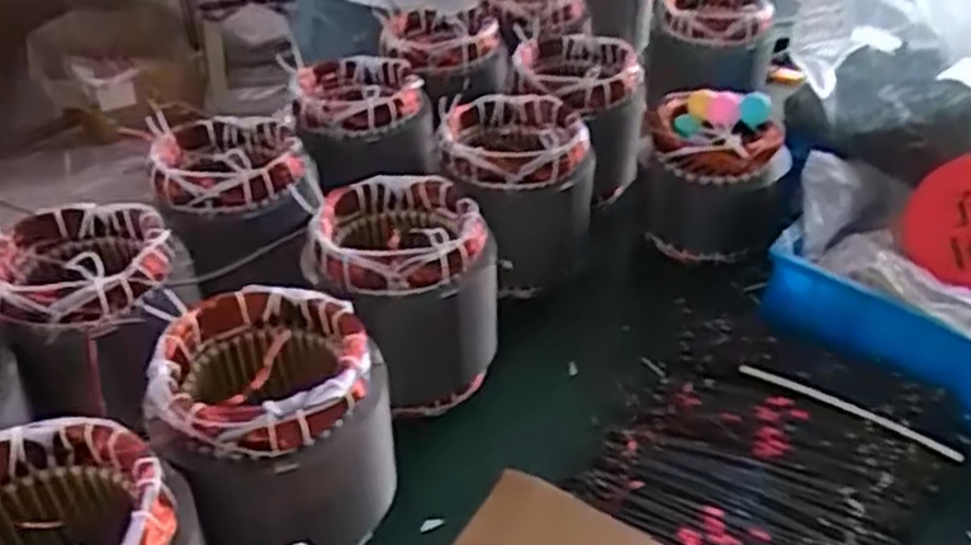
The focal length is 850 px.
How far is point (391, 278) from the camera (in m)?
0.655
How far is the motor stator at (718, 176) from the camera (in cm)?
91.1
